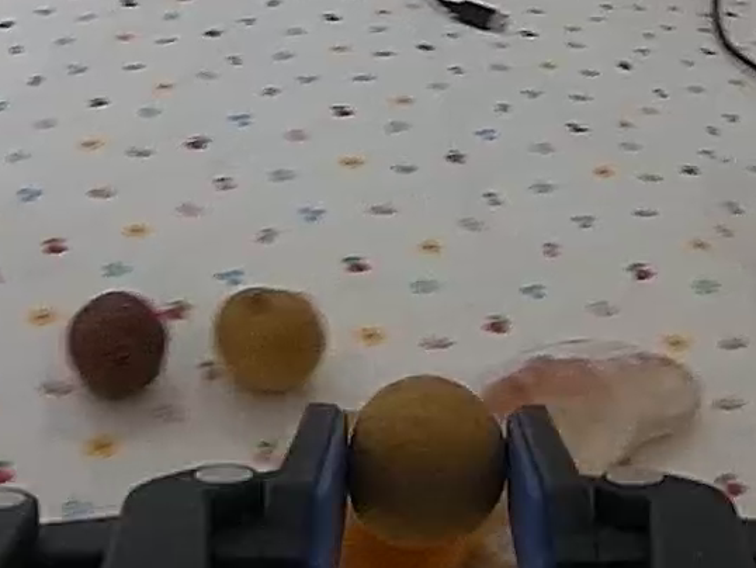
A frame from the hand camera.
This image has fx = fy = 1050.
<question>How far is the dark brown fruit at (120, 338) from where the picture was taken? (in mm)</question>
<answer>239 mm.</answer>
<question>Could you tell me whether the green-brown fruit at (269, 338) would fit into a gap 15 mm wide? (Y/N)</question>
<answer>N.</answer>
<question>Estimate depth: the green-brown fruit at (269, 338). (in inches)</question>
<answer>9.8 in.</answer>
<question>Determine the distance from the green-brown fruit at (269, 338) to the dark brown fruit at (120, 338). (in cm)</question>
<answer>3.6 cm.</answer>
